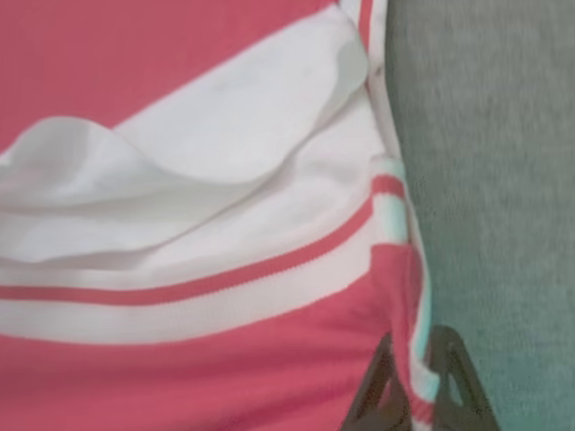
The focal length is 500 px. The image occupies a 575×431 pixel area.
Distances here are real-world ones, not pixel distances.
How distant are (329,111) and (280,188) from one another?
0.084 feet

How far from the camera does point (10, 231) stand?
0.529 feet

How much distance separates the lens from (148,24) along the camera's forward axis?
18.3 centimetres

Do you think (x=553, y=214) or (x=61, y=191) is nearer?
(x=553, y=214)

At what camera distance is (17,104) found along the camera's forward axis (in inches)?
7.43

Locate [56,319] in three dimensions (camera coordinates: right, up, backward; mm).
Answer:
(-63, -30, -154)

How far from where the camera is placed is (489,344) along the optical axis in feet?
0.413

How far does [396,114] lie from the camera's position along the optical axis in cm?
15.5

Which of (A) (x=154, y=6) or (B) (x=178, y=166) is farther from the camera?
(A) (x=154, y=6)

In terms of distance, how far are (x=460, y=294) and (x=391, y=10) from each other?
0.308 feet

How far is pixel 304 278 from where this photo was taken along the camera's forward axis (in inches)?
5.32

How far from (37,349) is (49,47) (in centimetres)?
9.9

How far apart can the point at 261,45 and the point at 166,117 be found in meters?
0.034

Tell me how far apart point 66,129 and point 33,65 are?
4.5cm

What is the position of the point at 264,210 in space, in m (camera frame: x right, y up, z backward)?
(-0.006, 0.001, -0.145)

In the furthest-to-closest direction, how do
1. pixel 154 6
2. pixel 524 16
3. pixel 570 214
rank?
pixel 154 6 → pixel 524 16 → pixel 570 214

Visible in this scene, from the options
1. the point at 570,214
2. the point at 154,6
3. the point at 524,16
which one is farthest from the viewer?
the point at 154,6

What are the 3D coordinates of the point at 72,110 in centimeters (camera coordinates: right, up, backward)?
(-6.5, 3.1, -18.1)

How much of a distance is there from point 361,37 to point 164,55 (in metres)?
0.062

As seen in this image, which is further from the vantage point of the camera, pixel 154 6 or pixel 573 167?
pixel 154 6

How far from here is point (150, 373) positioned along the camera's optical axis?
14.5 centimetres

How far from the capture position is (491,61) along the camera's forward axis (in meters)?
0.151

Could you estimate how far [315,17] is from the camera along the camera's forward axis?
0.513 ft
